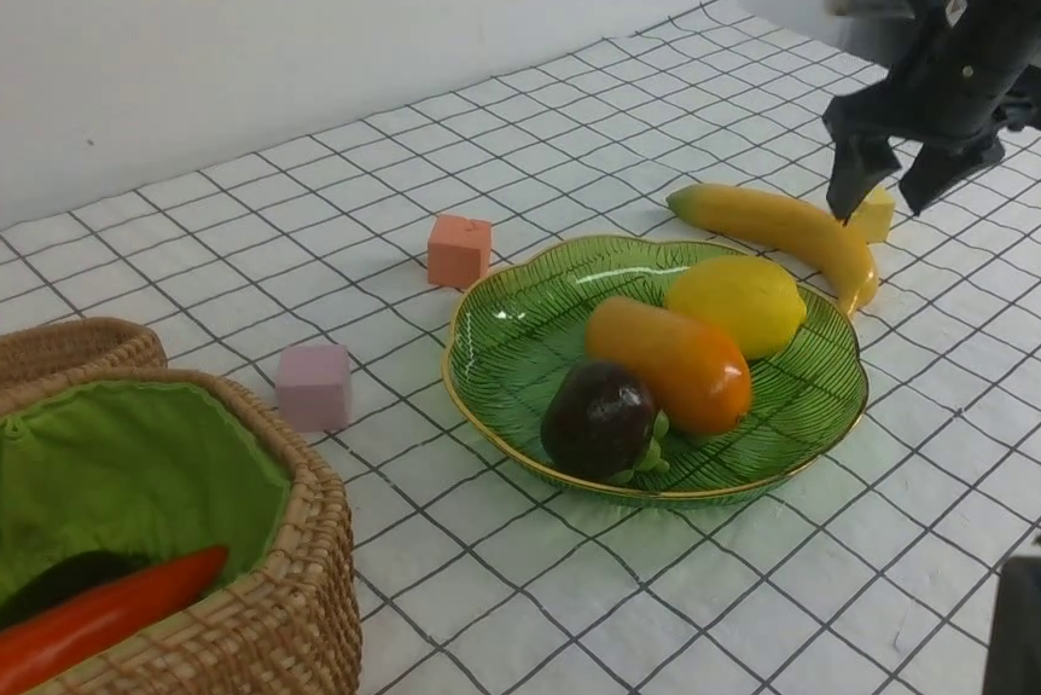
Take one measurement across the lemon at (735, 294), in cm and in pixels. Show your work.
Actual span: about 7.7 cm
Edges: (692, 266), (795, 332)
Span in the image = sqrt((795 - 692)^2 + (332 - 266)^2) = 122 px
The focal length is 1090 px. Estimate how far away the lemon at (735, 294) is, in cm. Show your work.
Depth = focal length * actual span / span in the image = 1090 * 7.7 / 122 = 68.8 cm
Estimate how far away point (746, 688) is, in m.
0.518
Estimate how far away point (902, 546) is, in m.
0.603
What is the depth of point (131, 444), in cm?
47.1
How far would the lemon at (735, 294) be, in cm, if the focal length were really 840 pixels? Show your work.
Depth = focal length * actual span / span in the image = 840 * 7.7 / 122 = 53.0 cm
